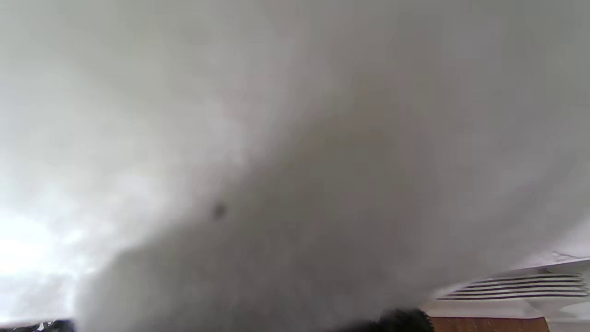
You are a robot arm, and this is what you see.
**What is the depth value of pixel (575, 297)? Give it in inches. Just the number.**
12.9

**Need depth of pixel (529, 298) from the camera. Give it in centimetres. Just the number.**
35.8

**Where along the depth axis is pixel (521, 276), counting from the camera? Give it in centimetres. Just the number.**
37.1

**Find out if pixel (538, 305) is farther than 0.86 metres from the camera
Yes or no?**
No.

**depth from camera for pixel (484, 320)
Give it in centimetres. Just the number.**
38.9

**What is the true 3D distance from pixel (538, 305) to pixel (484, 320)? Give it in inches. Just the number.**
2.9

